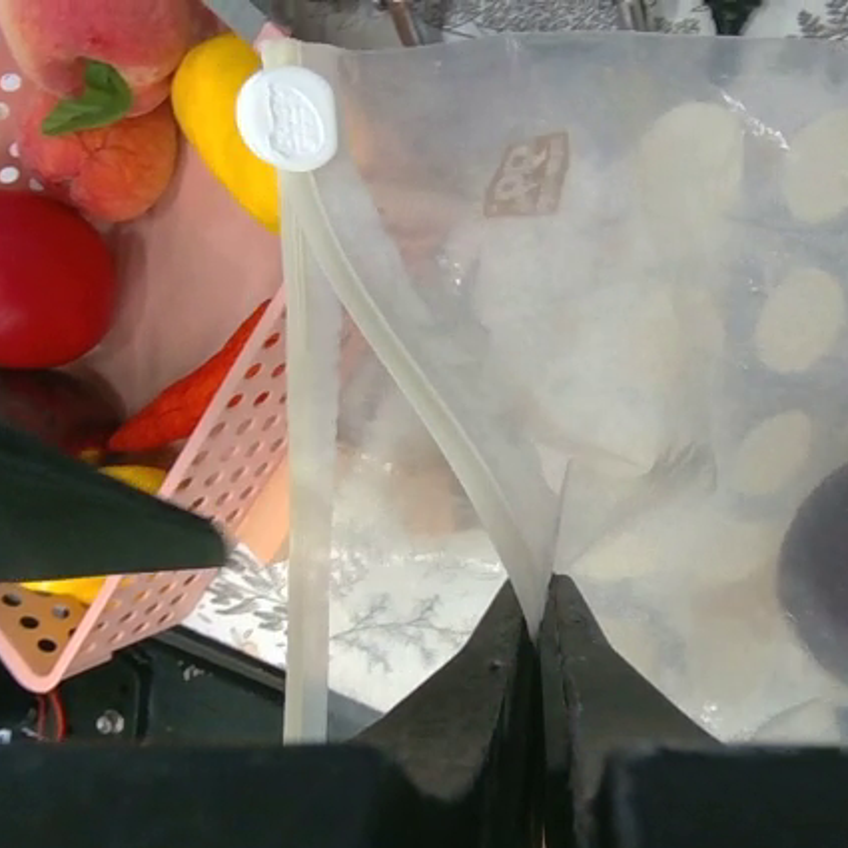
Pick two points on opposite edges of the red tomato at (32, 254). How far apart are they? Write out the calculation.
Real size ≈ 7.9 cm
Opposite edges: (32, 192), (32, 368)
Apparent size = 368 - 192 = 176 px
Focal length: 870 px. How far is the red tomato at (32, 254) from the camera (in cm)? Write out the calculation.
Distance = focal length · real size / apparent size = 870 · 7.9 / 176 = 39.1 cm
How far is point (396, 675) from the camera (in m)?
0.403
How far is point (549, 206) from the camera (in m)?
0.325
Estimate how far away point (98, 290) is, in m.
0.404
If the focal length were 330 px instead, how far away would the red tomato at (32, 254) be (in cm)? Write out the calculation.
Distance = focal length · real size / apparent size = 330 · 7.9 / 176 = 14.8 cm
